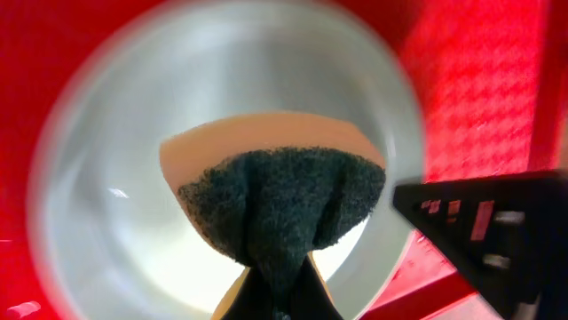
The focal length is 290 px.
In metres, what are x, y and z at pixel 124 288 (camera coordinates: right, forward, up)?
(-0.078, 0.138, -0.062)

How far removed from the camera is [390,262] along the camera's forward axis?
0.183 m

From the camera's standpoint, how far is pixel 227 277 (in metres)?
0.157

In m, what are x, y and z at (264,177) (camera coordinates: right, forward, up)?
(-0.005, 0.075, -0.004)

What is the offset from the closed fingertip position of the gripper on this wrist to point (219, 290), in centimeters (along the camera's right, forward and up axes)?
(-3.5, 6.2, -3.7)

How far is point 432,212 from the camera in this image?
6.31 inches

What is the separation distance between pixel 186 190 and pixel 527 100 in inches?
10.67

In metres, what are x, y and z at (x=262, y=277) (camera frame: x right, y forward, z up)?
(-0.006, 0.073, -0.030)

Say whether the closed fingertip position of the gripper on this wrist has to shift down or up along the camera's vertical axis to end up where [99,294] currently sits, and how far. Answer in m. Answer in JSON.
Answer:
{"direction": "down", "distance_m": 0.029}

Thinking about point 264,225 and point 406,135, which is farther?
point 406,135

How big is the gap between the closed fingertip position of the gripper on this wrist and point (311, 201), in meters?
0.030

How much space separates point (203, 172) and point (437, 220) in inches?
5.42

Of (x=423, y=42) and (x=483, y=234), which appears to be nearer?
(x=483, y=234)

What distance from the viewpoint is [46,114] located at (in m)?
0.114

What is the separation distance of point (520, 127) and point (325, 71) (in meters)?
0.184

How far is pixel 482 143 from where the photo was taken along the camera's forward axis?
216mm

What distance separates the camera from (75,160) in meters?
0.121

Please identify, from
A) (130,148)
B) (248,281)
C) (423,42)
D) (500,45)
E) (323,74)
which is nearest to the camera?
(248,281)

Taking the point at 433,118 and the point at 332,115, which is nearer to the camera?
the point at 332,115

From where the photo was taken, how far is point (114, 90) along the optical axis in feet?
0.398

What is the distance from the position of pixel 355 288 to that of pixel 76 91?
18.2cm

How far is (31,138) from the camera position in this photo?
113 millimetres

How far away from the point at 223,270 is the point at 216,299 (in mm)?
17

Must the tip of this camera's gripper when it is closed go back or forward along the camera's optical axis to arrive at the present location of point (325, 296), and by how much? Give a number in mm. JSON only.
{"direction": "back", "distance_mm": 31}

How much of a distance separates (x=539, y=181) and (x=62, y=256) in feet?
0.684

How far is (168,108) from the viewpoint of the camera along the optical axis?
0.130 meters

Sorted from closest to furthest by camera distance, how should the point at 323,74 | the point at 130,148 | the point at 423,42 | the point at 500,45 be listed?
the point at 130,148, the point at 323,74, the point at 423,42, the point at 500,45
